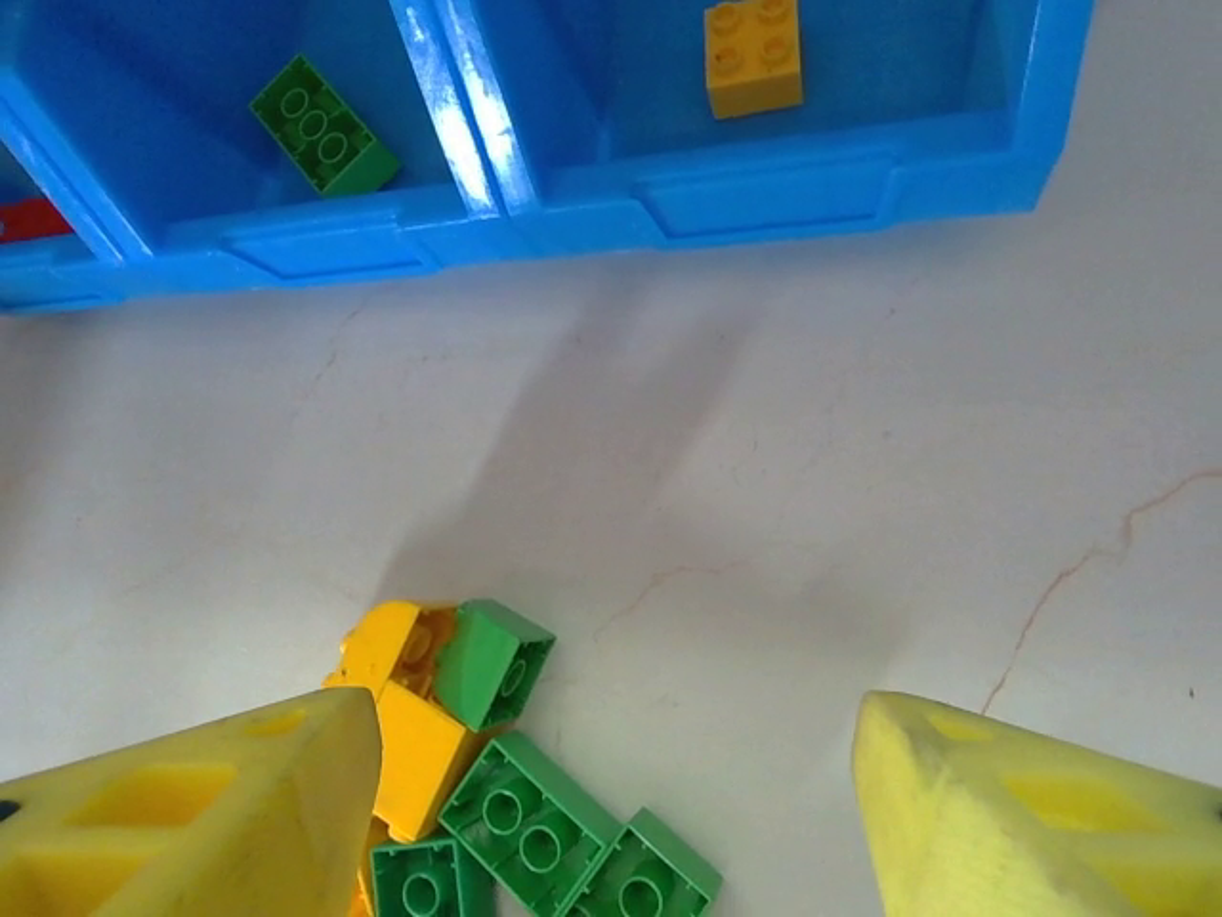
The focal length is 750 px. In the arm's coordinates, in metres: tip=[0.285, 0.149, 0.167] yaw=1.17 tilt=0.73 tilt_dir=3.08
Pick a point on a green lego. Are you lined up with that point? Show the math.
Green lego: at (327, 127)
Going straight down, the gripper lands at: (754, 664)
Offset right in the picture ≈ -0.159 m
Offset up in the picture ≈ 0.207 m
Picture right, in the arm's axes = (cos(yaw), sin(yaw)) = (cos(1.17), sin(1.17)) = (0.390, 0.921)
Picture up, in the arm's axes = (-sin(yaw), cos(yaw)) = (-0.921, 0.390)
Move = offset right * picture right + offset up * picture up = -0.159 * (0.390, 0.921) + 0.207 * (-0.921, 0.390) = (-0.253, -0.066) m
Target = tip + move = (0.285, 0.149) + (-0.253, -0.066) = (0.032, 0.083) m
Distance to move = sqrt((-0.253)^2 + (-0.066)^2) = 0.261 m
Lined up (within 0.02 m)? 0.261 >= 0.02, so no
